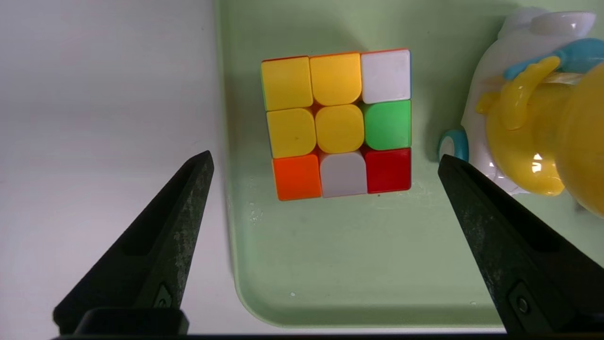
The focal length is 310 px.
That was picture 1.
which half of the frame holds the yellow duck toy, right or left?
Right.
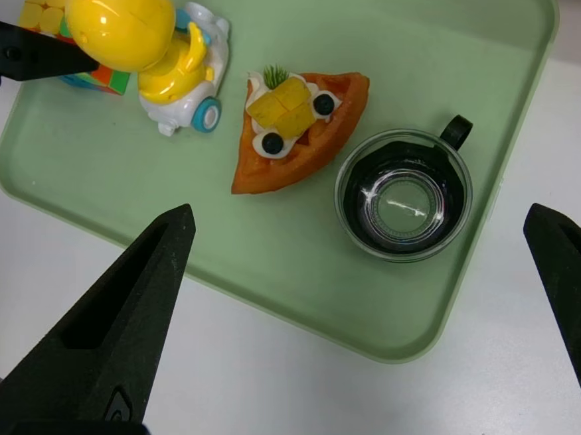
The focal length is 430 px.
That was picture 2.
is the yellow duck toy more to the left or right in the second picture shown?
Left.
